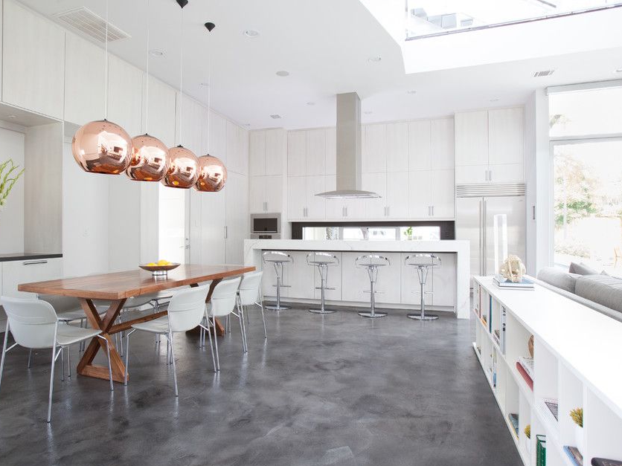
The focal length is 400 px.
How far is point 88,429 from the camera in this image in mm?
2243

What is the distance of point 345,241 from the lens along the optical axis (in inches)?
224

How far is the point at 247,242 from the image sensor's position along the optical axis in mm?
6169

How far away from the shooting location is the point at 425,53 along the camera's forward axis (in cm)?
518

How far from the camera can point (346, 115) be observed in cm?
597

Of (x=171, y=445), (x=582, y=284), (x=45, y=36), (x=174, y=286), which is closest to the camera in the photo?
(x=171, y=445)

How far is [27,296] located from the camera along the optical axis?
390 centimetres

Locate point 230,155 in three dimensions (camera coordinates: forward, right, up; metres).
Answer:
(7.39, -1.49, 1.42)

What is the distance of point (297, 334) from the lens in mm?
4501

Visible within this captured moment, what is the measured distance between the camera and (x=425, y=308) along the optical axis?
5.89 meters

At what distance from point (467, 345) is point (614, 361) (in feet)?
9.85

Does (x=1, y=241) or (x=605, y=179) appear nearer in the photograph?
(x=1, y=241)

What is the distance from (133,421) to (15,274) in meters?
2.42

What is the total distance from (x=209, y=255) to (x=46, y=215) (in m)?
2.64

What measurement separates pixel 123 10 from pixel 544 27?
4.61 m

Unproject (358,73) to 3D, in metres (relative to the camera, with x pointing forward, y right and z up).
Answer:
(5.27, 0.61, 2.07)

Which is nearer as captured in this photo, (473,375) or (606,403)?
(606,403)

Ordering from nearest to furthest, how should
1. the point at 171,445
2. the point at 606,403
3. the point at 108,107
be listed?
1. the point at 606,403
2. the point at 171,445
3. the point at 108,107

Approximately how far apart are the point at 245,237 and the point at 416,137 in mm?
3747

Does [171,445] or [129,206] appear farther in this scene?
[129,206]

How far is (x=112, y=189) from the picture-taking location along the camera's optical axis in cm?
549

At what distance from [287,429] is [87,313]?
1697 millimetres

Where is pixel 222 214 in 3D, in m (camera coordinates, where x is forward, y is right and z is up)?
(7.03, -1.55, 0.33)
